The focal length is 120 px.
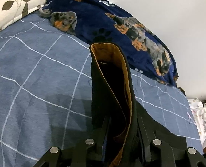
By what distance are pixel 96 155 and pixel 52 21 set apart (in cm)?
46.9

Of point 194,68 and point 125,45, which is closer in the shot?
point 125,45

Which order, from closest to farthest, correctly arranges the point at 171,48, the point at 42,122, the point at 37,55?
the point at 42,122 → the point at 37,55 → the point at 171,48

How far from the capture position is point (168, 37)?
0.576 meters

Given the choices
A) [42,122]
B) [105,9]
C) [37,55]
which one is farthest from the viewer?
[105,9]

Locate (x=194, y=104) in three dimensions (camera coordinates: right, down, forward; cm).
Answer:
(90.4, 20.8, 89.8)

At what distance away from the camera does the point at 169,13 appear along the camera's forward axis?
18.60 inches

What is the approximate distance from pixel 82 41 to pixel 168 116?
0.484 metres

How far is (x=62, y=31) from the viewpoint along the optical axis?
1.303 feet

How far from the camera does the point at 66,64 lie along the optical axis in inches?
12.78

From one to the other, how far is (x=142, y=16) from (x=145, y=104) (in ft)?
1.471

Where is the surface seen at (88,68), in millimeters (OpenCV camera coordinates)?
(-45, -45, 364)

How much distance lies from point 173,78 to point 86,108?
0.569 meters

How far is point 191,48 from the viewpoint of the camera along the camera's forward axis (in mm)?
596

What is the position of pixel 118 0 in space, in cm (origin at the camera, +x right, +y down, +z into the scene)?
(5.5, -41.0, 46.5)

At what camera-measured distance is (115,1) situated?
1.540 ft

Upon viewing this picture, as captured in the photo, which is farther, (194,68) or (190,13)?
(194,68)

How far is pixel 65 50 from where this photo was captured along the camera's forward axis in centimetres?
35.1

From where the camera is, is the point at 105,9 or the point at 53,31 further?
the point at 105,9

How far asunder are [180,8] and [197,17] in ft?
0.445

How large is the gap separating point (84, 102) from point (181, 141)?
42.6cm

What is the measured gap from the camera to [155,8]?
47.0 centimetres

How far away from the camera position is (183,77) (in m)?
0.790
